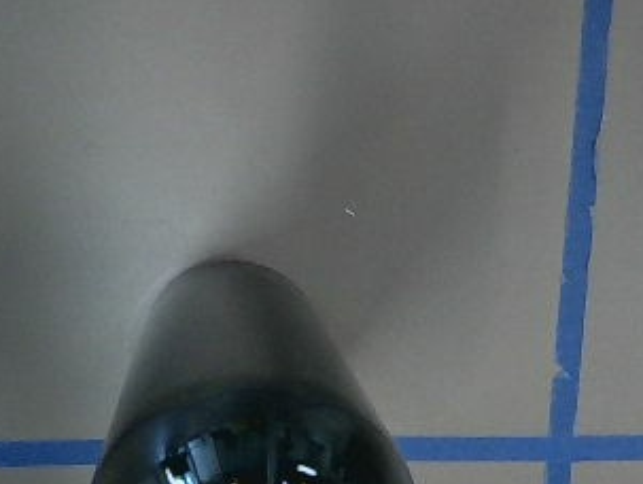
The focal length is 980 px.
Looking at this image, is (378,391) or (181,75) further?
(378,391)

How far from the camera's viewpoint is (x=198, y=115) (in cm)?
33.8

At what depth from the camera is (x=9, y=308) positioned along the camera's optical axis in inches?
13.47

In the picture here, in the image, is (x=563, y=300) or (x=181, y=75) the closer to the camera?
(x=181, y=75)

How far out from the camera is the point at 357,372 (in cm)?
36.0

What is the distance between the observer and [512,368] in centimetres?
36.6

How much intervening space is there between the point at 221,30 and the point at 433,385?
0.148 m

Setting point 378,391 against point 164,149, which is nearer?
point 164,149

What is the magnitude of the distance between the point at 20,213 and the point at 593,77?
20.4 centimetres

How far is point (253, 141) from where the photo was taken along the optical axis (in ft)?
1.119

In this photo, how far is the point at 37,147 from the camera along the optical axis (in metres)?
0.334

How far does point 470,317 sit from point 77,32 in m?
0.171

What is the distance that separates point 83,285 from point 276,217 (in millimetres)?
73

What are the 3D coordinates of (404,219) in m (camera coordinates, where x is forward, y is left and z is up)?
(0.352, -0.029, 0.008)

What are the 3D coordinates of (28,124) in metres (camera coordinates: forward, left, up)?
(0.332, 0.101, 0.041)

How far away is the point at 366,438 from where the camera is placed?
207mm

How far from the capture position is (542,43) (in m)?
0.346

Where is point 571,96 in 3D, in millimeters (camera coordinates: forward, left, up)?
(350, -86, 50)

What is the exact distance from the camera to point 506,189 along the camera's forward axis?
13.91 inches

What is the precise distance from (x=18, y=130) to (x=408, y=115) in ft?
0.443
